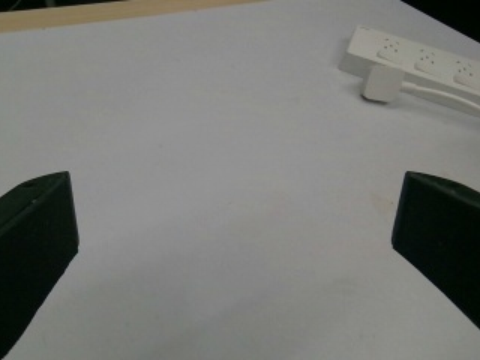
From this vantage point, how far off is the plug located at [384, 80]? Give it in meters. I'd estimate 0.349 m.
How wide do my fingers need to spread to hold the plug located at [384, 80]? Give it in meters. It's about 0.039 m across.
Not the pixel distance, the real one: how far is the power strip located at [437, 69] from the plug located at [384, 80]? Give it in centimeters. Best guess: 8.9 cm.
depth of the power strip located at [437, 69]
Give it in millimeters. Around 382 mm.
